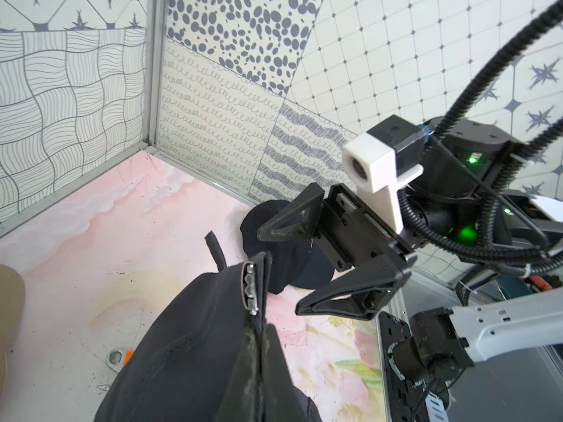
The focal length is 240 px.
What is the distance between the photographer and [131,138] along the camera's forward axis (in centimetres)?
62.6

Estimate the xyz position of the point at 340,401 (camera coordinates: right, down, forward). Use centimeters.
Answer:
(9.6, 29.9, 41.6)

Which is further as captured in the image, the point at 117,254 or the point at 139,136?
the point at 139,136

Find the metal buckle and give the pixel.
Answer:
(249,289)

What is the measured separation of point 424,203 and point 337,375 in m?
0.349

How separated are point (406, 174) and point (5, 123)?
534 mm

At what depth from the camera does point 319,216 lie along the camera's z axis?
0.272 meters

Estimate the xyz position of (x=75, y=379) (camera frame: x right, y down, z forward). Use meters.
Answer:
(-0.266, 0.203, 0.286)

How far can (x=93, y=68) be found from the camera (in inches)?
16.55

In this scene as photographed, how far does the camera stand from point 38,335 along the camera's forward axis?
0.295 m

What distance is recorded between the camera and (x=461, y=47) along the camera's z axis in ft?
1.497

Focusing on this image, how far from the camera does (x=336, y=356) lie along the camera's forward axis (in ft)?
1.532

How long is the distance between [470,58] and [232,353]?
1.981 ft

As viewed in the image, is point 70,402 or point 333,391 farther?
point 333,391

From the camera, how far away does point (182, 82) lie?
1.945ft

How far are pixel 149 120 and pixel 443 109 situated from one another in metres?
0.728

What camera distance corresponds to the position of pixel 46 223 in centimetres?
38.9

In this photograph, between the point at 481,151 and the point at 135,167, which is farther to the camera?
the point at 135,167
